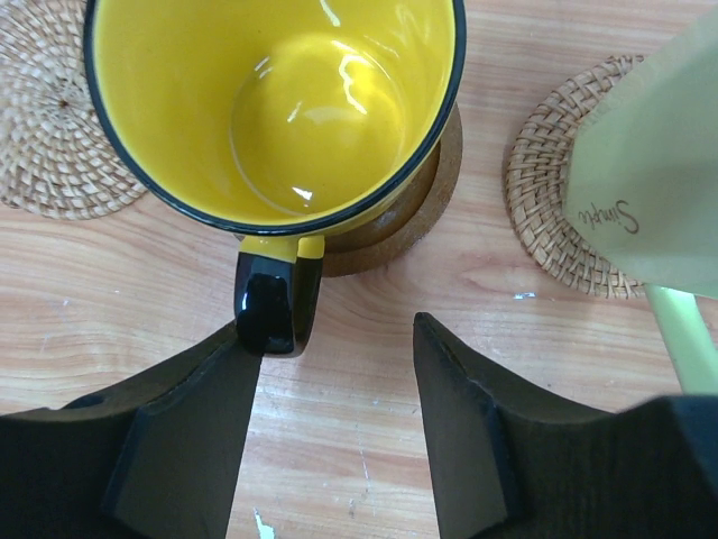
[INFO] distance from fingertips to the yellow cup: 86 mm.
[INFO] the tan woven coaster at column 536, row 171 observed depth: 181 mm.
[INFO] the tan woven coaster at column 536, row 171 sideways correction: 82 mm right.
